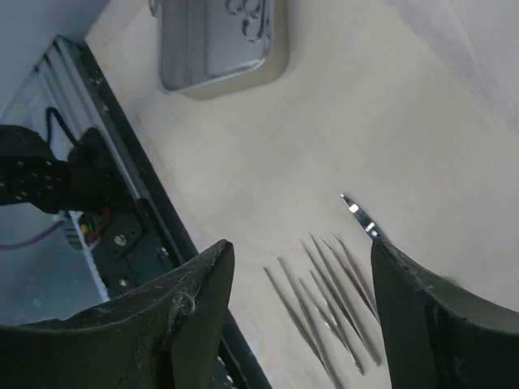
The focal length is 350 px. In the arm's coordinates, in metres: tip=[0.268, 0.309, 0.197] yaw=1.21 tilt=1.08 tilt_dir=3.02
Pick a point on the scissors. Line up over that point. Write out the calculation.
Scissors: at (257, 15)
Going straight down, the gripper lands at: (388, 249)
Gap right in the image ~ -0.139 m
Gap up in the image ~ 0.266 m
Image right, in the arm's axes = (cos(yaw), sin(yaw)) = (cos(1.21), sin(1.21)) = (0.353, 0.936)
Image up, in the arm's axes = (-sin(yaw), cos(yaw)) = (-0.936, 0.353)
Move = gap right * image right + gap up * image up = -0.139 * (0.353, 0.936) + 0.266 * (-0.936, 0.353) = (-0.298, -0.036) m
Goal = tip + move = (0.268, 0.309) + (-0.298, -0.036) = (-0.030, 0.273) m
Length of the move = sqrt((-0.298)**2 + (-0.036)**2) = 0.300 m
Lined up already (within 0.02 m)? 0.300 >= 0.02, so no
